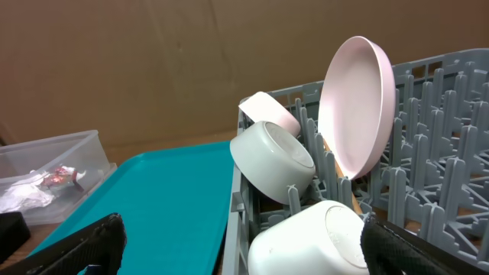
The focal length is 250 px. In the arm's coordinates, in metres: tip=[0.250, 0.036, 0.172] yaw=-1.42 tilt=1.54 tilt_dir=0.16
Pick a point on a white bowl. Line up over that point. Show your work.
White bowl: pixel (272, 157)
Where the gripper would land: below the image
Gap right in the image: about 0.017 m
Gap up in the image: about 0.164 m
Image right, in the arm's axes = (cos(yaw), sin(yaw)) = (cos(-1.42), sin(-1.42)) = (0.150, -0.989)
Image up, in the arm's axes = (-sin(yaw), cos(yaw)) = (0.989, 0.150)
Move = gap right * image right + gap up * image up = 0.017 * (0.150, -0.989) + 0.164 * (0.989, 0.150) = (0.165, 0.008) m
New position = tip + move = (0.250, 0.036) + (0.165, 0.008) = (0.415, 0.044) m
Length of the move = sqrt(0.165^2 + 0.008^2) = 0.165 m
Lined up already (within 0.02 m)? 0.165 >= 0.02, so no
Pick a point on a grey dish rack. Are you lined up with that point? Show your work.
Grey dish rack: pixel (425, 184)
Where the gripper would land: below the image
Gap right in the image: about 0.199 m
Gap up in the image: about 0.185 m
Image right, in the arm's axes = (cos(yaw), sin(yaw)) = (cos(-1.42), sin(-1.42)) = (0.150, -0.989)
Image up, in the arm's axes = (-sin(yaw), cos(yaw)) = (0.989, 0.150)
Move = gap right * image right + gap up * image up = 0.199 * (0.150, -0.989) + 0.185 * (0.989, 0.150) = (0.213, -0.169) m
New position = tip + move = (0.250, 0.036) + (0.213, -0.169) = (0.463, -0.133) m
Length of the move = sqrt(0.213^2 + (-0.169)^2) = 0.272 m
Lined up (within 0.02 m)? 0.272 >= 0.02, so no
